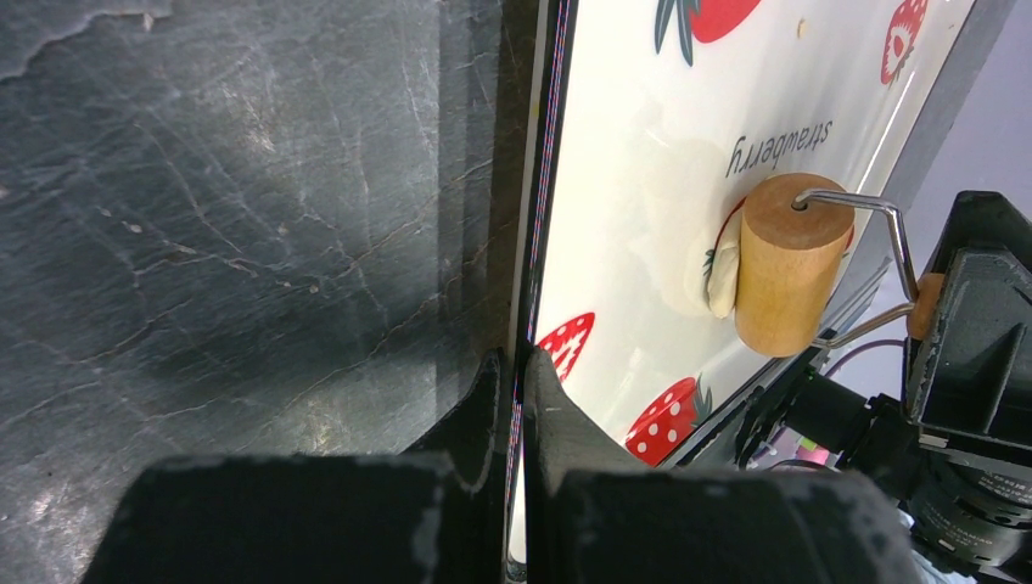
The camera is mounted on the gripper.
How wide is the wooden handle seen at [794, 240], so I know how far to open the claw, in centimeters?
About 4 centimeters.
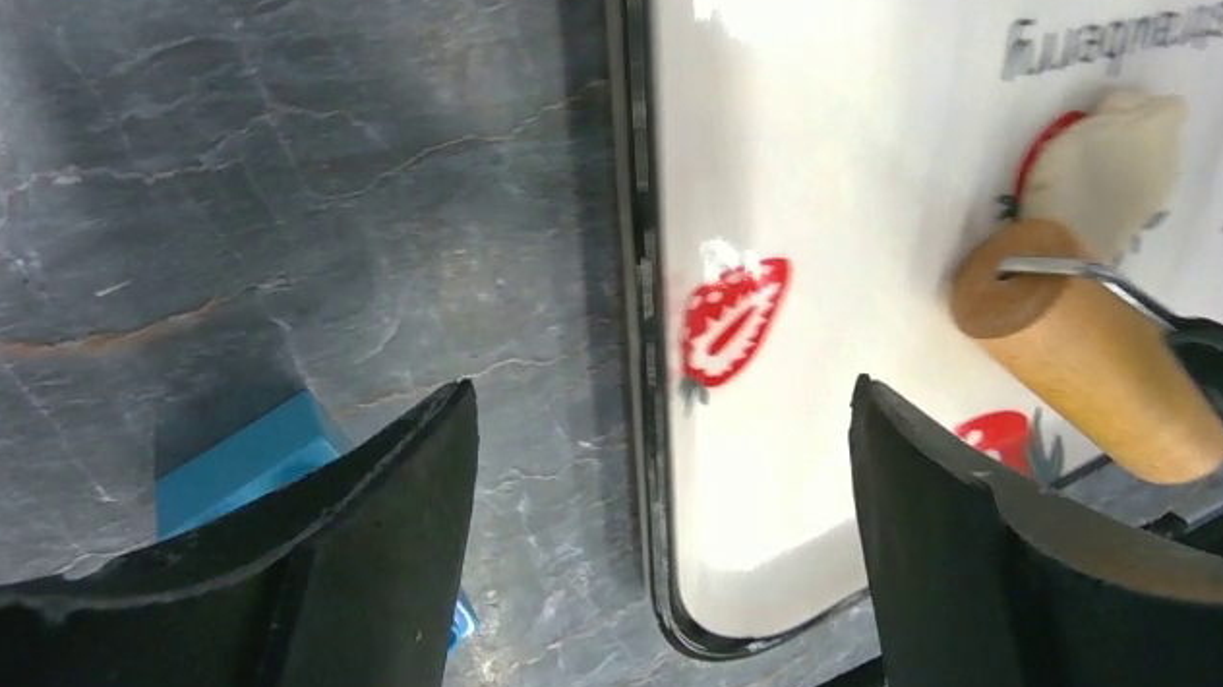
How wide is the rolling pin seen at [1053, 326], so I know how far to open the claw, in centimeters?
About 4 centimeters.
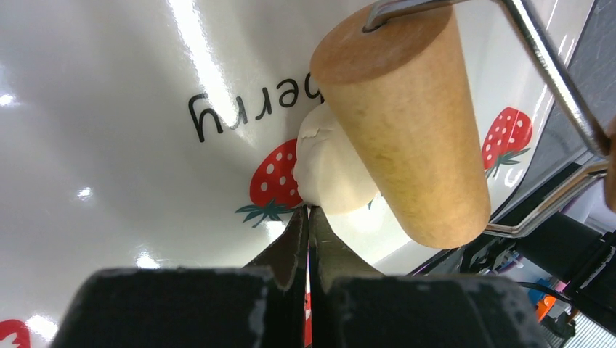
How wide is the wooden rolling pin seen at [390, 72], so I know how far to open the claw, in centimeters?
About 4 centimeters.
